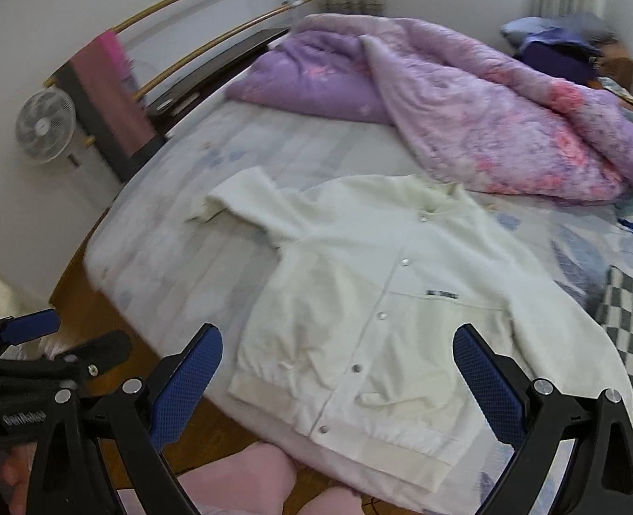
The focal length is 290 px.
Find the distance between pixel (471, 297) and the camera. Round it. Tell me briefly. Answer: Maybe 50 centimetres.
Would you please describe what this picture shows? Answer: A cream jacket with a snap front is laid out on a bed with a bunched-up floral quilt behind it, while black gripper jaws with blue pads reach in from the lower edges and a small fan is at the left.
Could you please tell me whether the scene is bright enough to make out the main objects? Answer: Yes, the lighting is bright enough to see the main objects clearly.
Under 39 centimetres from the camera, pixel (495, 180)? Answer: no
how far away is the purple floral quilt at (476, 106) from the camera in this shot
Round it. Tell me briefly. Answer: Roughly 65 centimetres from the viewpoint.
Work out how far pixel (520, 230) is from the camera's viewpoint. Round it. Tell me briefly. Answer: That's 57 centimetres.
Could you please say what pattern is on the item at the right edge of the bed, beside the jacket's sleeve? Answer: A dark and white checkered pattern
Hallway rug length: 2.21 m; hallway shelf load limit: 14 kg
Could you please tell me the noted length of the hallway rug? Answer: The hallway rug's noted length is 2.21 m.
